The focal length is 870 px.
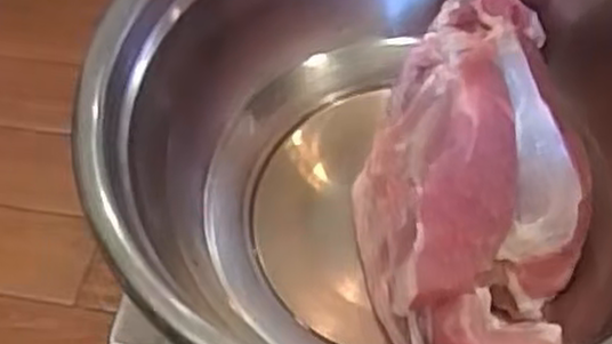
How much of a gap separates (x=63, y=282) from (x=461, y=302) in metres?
1.028

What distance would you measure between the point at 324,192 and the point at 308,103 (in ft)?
0.194

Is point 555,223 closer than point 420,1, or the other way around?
point 555,223

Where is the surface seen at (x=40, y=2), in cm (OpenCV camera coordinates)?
(-45.4, -29.0, 151.5)

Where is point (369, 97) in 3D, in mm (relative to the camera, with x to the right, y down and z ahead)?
(37, -43, 503)

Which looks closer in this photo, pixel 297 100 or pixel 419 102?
pixel 419 102

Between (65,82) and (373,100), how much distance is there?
3.463ft

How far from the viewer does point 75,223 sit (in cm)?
134.6

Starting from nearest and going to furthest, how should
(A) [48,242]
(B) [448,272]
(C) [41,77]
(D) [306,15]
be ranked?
(B) [448,272], (D) [306,15], (A) [48,242], (C) [41,77]

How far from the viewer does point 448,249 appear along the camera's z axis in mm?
360

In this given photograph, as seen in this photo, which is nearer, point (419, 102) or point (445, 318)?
point (445, 318)

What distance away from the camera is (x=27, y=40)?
1489 mm

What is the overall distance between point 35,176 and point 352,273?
100.4 cm

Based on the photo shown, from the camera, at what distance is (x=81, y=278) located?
1295 millimetres

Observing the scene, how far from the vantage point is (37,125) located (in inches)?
56.41

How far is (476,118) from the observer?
384 millimetres

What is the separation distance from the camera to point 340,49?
50.7 centimetres

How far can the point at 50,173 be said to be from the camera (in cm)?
138.6

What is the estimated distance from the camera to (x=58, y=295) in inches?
50.60

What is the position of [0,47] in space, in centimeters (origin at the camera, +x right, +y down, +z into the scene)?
(-51.2, -21.0, 148.9)

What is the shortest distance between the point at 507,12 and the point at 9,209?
1.086 m

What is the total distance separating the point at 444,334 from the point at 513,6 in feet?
0.582

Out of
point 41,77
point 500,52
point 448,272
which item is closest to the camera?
point 448,272
